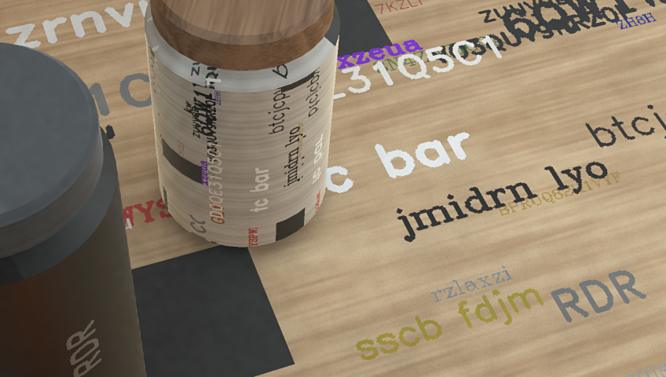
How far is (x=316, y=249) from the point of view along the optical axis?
1.390 feet

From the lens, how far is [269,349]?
0.397 metres

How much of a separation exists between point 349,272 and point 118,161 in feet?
0.335

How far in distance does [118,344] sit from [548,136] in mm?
221

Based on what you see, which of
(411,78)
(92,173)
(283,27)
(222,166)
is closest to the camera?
(92,173)

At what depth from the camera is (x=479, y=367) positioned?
0.397 m

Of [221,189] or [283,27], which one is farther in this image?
[221,189]

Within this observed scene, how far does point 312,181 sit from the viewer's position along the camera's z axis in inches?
15.95

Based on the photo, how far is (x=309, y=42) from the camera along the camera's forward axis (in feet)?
1.146

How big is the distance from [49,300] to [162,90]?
4.42 inches

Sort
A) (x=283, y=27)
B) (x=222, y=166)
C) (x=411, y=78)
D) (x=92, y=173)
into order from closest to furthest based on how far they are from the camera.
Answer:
(x=92, y=173)
(x=283, y=27)
(x=222, y=166)
(x=411, y=78)

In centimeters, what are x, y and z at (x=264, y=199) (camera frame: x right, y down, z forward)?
(-2.4, 0.4, 39.4)

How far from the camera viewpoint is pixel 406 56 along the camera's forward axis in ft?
1.602

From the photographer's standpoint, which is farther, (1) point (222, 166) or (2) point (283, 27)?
(1) point (222, 166)

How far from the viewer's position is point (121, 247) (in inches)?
11.59

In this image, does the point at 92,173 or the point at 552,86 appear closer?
the point at 92,173

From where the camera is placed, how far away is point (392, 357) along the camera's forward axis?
0.397 m

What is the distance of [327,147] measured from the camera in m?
0.406

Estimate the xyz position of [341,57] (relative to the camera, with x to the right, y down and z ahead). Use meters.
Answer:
(0.004, -0.056, 0.486)

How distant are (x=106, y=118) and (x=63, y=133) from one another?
7.78 inches

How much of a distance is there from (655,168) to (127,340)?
238mm

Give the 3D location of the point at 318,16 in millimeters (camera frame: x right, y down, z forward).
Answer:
(-4, -53, 346)

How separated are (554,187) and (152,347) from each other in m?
0.169
